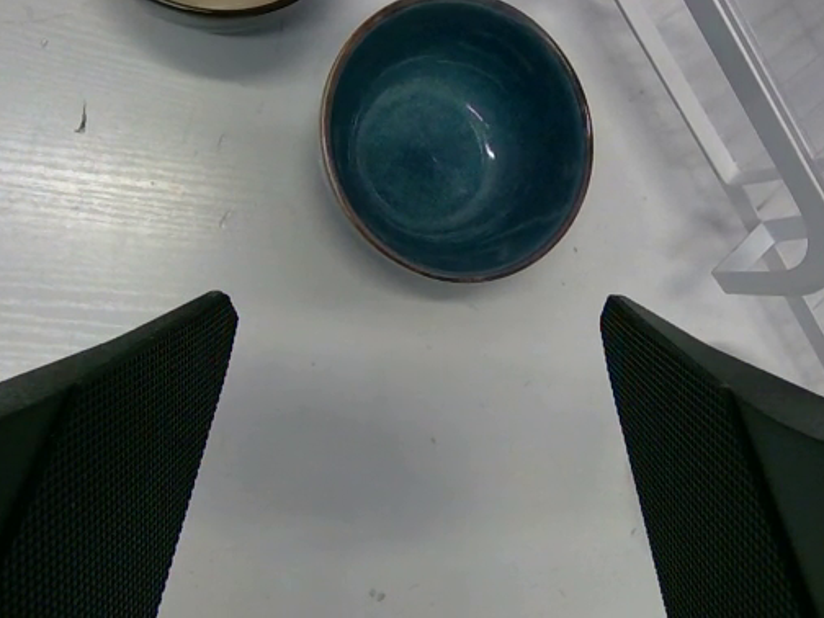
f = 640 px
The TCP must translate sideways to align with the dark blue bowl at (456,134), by 1.3 centimeters to the right.
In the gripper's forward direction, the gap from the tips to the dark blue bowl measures 19.1 centimeters.
